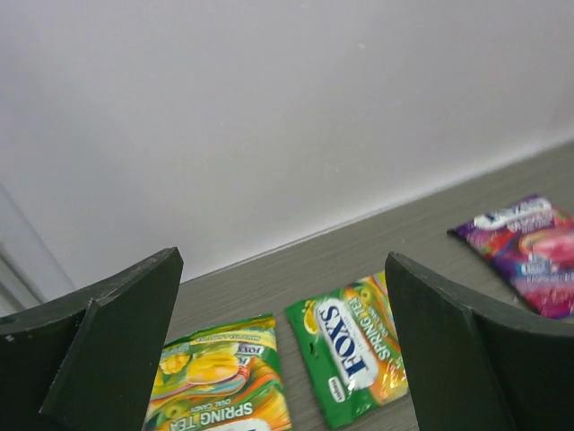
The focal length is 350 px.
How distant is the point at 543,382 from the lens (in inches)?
2.33

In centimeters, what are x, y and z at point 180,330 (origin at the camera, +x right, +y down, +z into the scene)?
(-12.6, 13.5, 41.6)

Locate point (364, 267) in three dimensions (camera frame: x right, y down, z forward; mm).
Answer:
(98, 63, 445)

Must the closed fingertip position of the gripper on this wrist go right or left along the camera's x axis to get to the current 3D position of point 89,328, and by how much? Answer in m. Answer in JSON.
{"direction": "left", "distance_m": 0.044}

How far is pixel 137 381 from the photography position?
107 mm

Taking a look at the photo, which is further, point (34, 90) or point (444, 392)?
point (34, 90)

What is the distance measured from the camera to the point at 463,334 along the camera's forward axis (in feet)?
0.277

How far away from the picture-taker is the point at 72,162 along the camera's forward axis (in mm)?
383

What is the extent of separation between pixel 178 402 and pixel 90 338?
27.5 cm

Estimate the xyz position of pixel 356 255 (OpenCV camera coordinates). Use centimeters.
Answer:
(9.1, 5.0, 46.5)

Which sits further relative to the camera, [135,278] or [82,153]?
[82,153]

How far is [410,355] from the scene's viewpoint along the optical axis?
0.390 feet

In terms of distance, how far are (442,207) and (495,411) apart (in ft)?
1.561

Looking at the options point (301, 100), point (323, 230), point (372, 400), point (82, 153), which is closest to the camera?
point (372, 400)

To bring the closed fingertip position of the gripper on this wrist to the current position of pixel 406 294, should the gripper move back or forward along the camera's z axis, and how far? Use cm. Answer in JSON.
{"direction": "back", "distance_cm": 2.7}

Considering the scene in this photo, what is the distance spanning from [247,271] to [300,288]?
83 millimetres

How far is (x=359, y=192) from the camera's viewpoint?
0.533 meters

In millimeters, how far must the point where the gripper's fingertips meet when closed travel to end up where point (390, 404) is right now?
232

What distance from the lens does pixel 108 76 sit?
1.166ft

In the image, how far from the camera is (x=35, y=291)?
426 millimetres

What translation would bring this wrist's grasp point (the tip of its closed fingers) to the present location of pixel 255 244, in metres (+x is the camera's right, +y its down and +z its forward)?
(-0.045, 0.023, 0.366)

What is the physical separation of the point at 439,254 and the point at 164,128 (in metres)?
0.362

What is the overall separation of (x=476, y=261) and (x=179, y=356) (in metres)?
0.351

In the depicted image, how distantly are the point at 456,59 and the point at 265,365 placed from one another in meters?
0.458

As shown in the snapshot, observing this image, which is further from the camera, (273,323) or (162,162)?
(162,162)

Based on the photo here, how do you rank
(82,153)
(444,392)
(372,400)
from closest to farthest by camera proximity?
(444,392) < (372,400) < (82,153)

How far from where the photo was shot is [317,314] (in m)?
0.374
